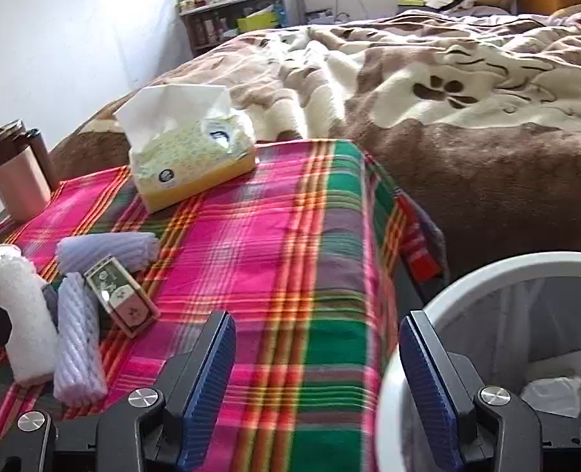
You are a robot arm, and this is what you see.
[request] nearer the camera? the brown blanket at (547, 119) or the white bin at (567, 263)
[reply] the white bin
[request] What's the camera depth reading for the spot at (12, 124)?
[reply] approx. 0.444 meters
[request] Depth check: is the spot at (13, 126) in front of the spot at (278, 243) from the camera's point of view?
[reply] no
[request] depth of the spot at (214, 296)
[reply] approx. 0.283 meters
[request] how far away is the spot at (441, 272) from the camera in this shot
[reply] approx. 0.494 meters
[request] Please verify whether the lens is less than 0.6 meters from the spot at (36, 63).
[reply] no
